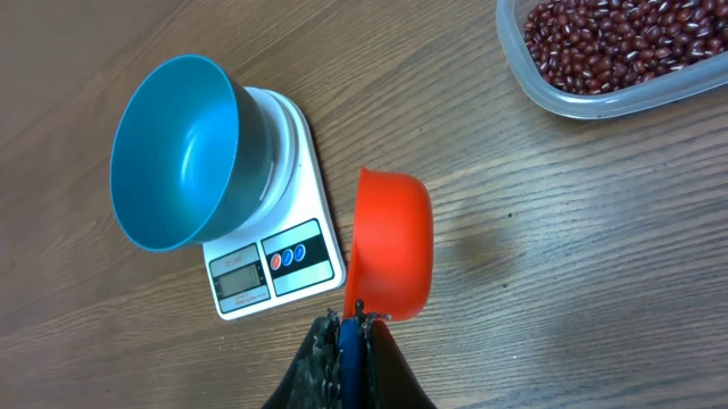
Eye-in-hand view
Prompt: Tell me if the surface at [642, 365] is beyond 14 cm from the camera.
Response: Yep

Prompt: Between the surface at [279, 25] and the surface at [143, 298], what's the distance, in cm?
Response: 36.8 cm

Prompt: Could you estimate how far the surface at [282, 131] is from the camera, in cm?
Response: 33.4 cm

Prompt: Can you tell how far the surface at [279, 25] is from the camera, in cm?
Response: 41.2 cm

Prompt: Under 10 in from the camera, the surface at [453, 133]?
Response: Nope

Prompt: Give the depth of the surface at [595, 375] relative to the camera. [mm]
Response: 233 mm

